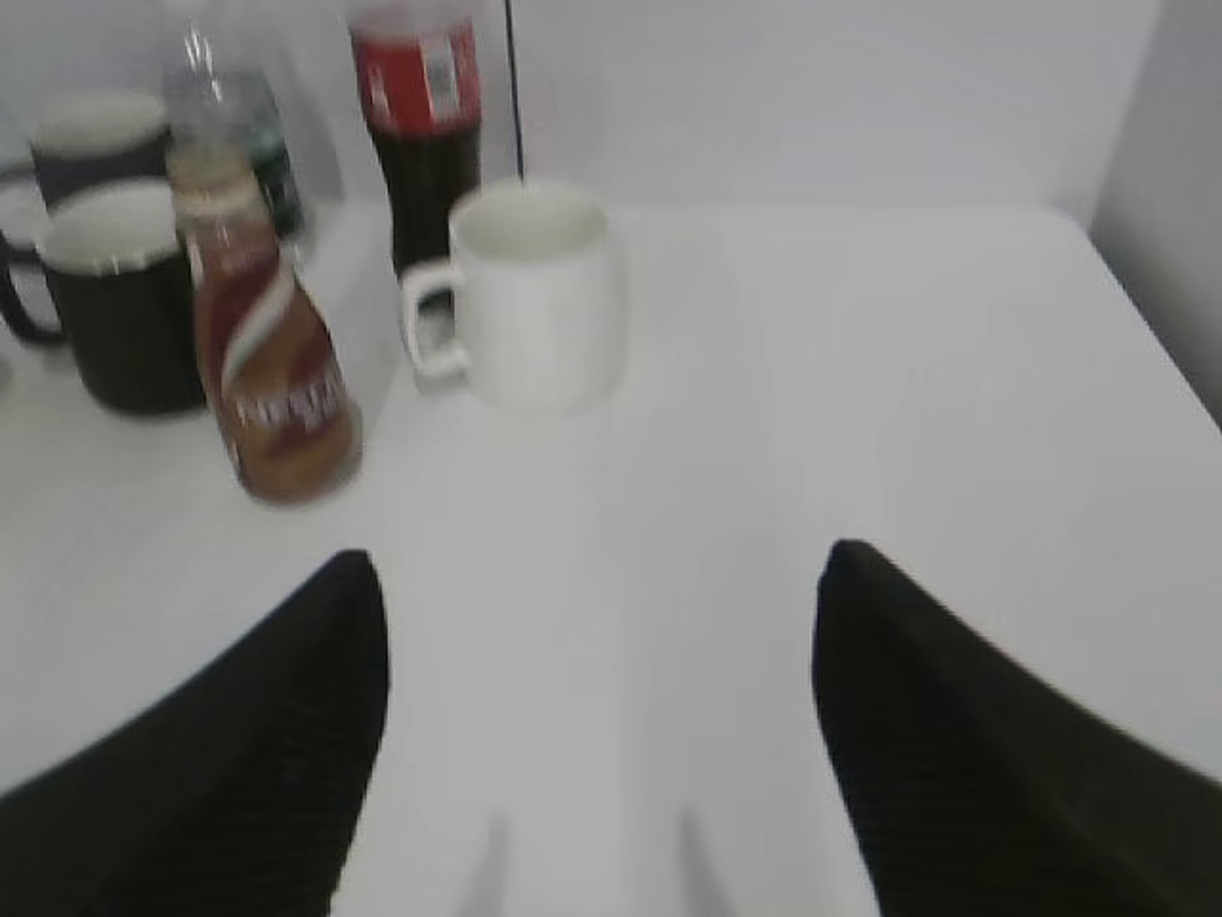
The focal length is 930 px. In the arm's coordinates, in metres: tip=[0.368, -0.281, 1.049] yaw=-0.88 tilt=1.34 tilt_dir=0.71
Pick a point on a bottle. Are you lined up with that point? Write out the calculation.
Bottle: at (270, 371)
Spot straight below the gripper: below the image
Gap right in the image ≈ -0.136 m
Gap up in the image ≈ 0.229 m
Image right, in the arm's axes = (cos(yaw), sin(yaw)) = (cos(-0.88), sin(-0.88)) = (0.637, -0.771)
Image up, in the arm's axes = (-sin(yaw), cos(yaw)) = (0.771, 0.637)
Move = gap right × image right + gap up × image up = -0.136 × (0.637, -0.771) + 0.229 × (0.771, 0.637) = (0.090, 0.251) m
Goal = tip + move = (0.368, -0.281) + (0.090, 0.251) = (0.458, -0.030) m
Length of the move = √(0.090² + 0.251²) = 0.267 m
Lined up (within 0.02 m)? 0.267 ≥ 0.02, so no
